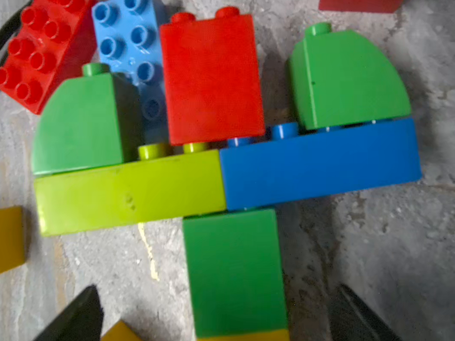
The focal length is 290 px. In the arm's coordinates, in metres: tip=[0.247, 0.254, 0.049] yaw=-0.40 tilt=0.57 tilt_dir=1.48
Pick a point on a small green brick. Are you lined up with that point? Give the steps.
Small green brick: at (234, 256)
Going straight down, the gripper lands at: (221, 300)
Gap right in the image ≈ 0.004 m
Gap up in the image ≈ 0.015 m
Image right, in the arm's axes = (cos(yaw), sin(yaw)) = (cos(-0.40), sin(-0.40)) = (0.921, -0.389)
Image up, in the arm's axes = (-sin(yaw), cos(yaw)) = (0.389, 0.921)
Move = gap right × image right + gap up × image up = 0.004 × (0.921, -0.389) + 0.015 × (0.389, 0.921) = (0.010, 0.012) m
Goal = tip + move = (0.247, 0.254) + (0.010, 0.012) = (0.257, 0.266) m
Length of the move = √(0.010² + 0.012²) = 0.016 m
Lined up (within 0.02 m)? 0.016 < 0.02, so yes
